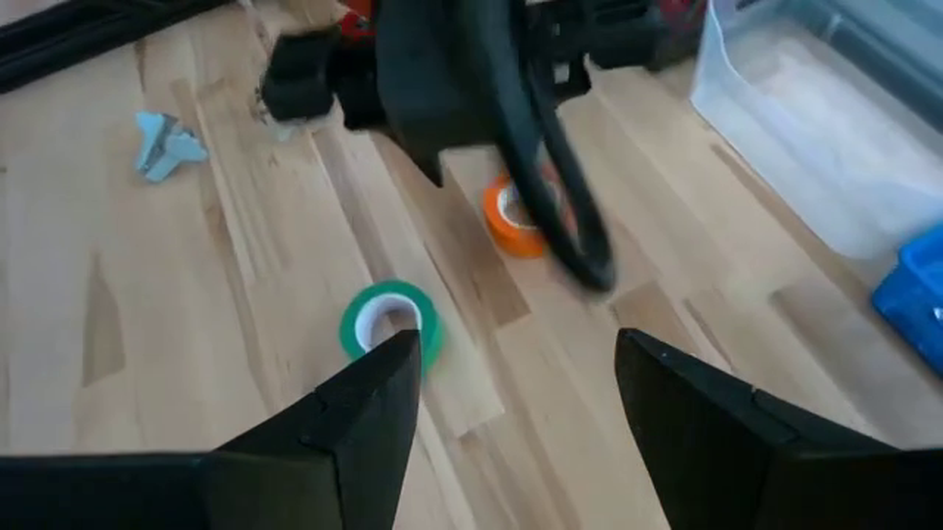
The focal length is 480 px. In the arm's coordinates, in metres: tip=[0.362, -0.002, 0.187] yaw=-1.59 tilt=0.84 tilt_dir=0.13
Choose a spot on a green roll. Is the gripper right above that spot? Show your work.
Green roll: at (389, 320)
Spot straight below the gripper: (556, 445)
Gap right in the image ≈ -0.108 m
Gap up in the image ≈ 0.083 m
Image right, in the arm's axes = (cos(yaw), sin(yaw)) = (cos(-1.59), sin(-1.59)) = (-0.019, -1.000)
Image up, in the arm's axes = (-sin(yaw), cos(yaw)) = (1.000, -0.019)
Move = gap right * image right + gap up * image up = -0.108 * (-0.019, -1.000) + 0.083 * (1.000, -0.019) = (0.085, 0.106) m
Target = tip + move = (0.362, -0.002) + (0.085, 0.106) = (0.447, 0.104) m
Distance to move = sqrt(0.085^2 + 0.106^2) = 0.136 m
Lined up (within 0.02 m)? 0.136 >= 0.02, so no
